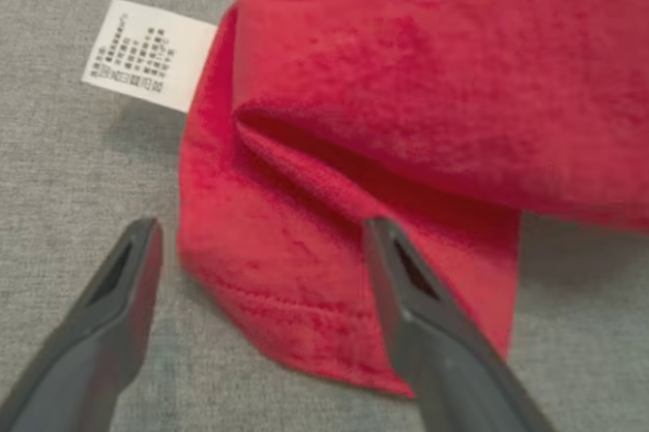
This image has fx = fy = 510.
Determine whether the small paper tag is narrower than 5 cm. Format: JSON
Answer:
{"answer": true}
Report the point-to-point distance between the small paper tag at (x=153, y=43) and the garment at (x=558, y=62). [cm] Format: JSON
Answer:
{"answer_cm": 10.1}
How far away does the garment at (x=558, y=62) sit from the point where this was shot, in cm? Format: JSON
Answer:
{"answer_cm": 10.9}
How far from the camera would you say the small paper tag is, in cm? Format: JSON
Answer:
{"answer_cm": 14.0}
